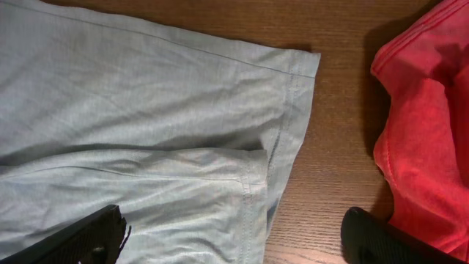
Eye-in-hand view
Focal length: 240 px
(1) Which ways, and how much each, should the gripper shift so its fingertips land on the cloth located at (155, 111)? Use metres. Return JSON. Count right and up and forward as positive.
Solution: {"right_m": -0.067, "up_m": 0.002, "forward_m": 0.122}
